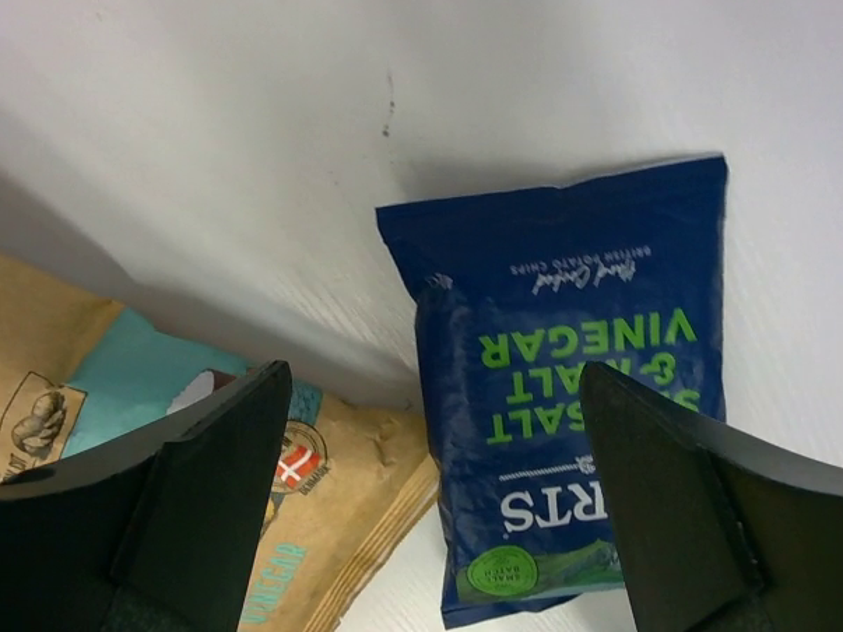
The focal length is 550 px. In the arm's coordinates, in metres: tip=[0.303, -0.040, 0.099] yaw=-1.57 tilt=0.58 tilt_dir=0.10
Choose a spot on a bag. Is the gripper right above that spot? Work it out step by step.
Bag: pixel (531, 283)
Where the gripper would land: (443, 309)
Error right in the picture: about 0.032 m
Error up in the picture: about 0.011 m
Picture right, in the arm's axes = (cos(yaw), sin(yaw)) = (cos(-1.57), sin(-1.57)) = (0.001, -1.000)
Picture up, in the arm's axes = (-sin(yaw), cos(yaw)) = (1.000, 0.001)
Move = error right * picture right + error up * picture up = 0.032 * (0.001, -1.000) + 0.011 * (1.000, 0.001) = (0.011, -0.032) m
New position = tip + move = (0.303, -0.040) + (0.011, -0.032) = (0.314, -0.072) m
Length of the move = sqrt(0.011^2 + (-0.032)^2) = 0.034 m
Lined up (within 0.02 m)? 0.034 >= 0.02, so no
